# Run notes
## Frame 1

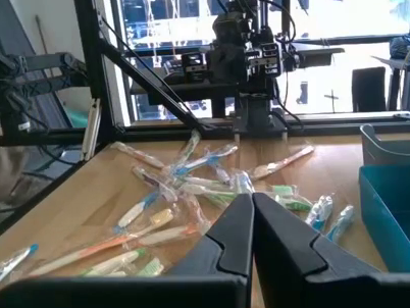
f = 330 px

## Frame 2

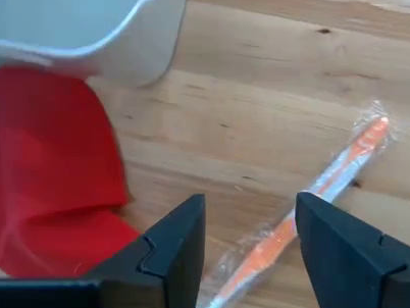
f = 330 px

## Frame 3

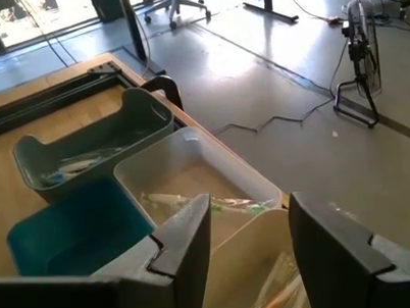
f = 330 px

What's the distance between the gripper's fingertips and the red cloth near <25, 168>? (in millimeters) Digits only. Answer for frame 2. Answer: 129
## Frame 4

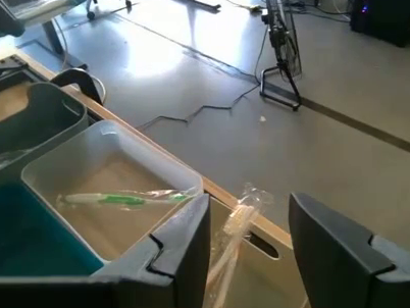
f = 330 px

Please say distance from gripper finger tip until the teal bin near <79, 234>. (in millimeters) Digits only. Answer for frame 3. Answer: 376
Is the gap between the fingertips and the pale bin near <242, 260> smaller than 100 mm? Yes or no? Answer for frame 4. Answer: No
